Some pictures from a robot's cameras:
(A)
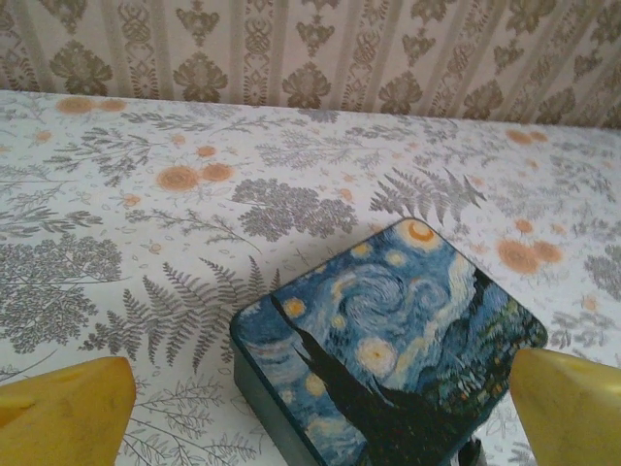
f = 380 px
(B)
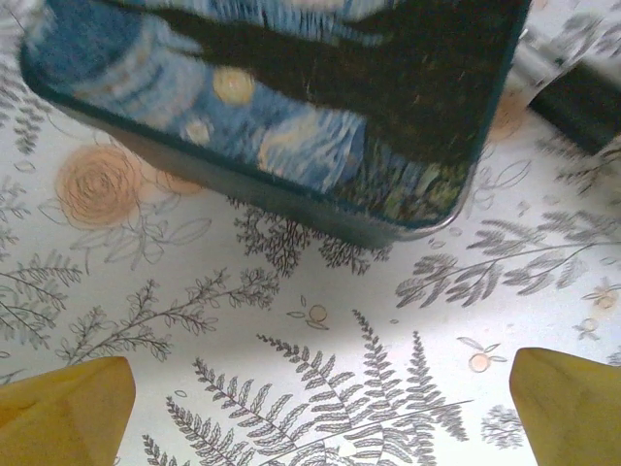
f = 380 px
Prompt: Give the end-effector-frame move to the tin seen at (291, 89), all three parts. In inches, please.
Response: 0.3 inches to the left; 2.5 inches up; 1.5 inches forward

